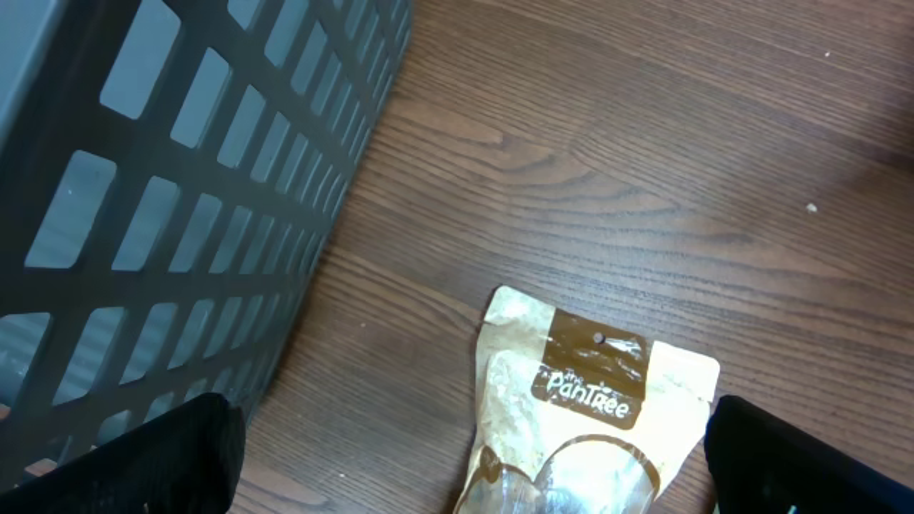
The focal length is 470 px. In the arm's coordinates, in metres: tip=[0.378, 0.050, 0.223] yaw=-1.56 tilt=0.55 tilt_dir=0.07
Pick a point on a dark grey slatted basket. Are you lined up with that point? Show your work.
Dark grey slatted basket: pixel (192, 106)
Spot straight below the gripper: (469, 338)
Offset right in the image ≈ -0.072 m
Offset up in the image ≈ 0.077 m
Image right, in the arm's axes = (cos(yaw), sin(yaw)) = (cos(-1.56), sin(-1.56)) = (0.011, -1.000)
Image up, in the arm's axes = (-sin(yaw), cos(yaw)) = (1.000, 0.011)
Move = offset right * image right + offset up * image up = -0.072 * (0.011, -1.000) + 0.077 * (1.000, 0.011) = (0.076, 0.073) m
New position = tip + move = (0.378, 0.050) + (0.076, 0.073) = (0.454, 0.123) m
Distance to move = sqrt(0.076^2 + 0.073^2) = 0.105 m
Lined up (within 0.02 m)? 0.105 >= 0.02, so no
